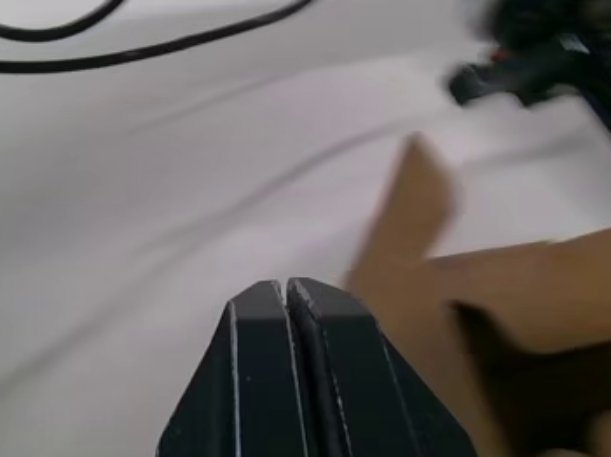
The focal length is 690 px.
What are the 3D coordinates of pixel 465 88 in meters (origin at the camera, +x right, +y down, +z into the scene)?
(0.052, -0.046, 0.233)

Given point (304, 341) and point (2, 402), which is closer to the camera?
point (304, 341)

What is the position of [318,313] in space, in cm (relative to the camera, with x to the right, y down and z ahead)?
(0.1, 1.0, 8.0)

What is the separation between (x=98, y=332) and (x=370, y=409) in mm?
179

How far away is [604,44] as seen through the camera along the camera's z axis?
234 mm

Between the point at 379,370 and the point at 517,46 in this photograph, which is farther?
the point at 517,46

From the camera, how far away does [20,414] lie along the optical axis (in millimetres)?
206

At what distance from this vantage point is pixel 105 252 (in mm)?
252

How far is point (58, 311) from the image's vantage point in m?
0.234

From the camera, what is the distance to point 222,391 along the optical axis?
0.067m

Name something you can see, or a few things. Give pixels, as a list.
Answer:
- box [589,429]

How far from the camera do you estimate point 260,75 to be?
0.314m

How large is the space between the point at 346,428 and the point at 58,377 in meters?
0.176

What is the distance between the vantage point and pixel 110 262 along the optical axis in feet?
0.817

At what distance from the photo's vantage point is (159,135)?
11.63 inches

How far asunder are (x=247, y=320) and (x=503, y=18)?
19.5 centimetres

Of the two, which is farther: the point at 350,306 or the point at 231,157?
the point at 231,157
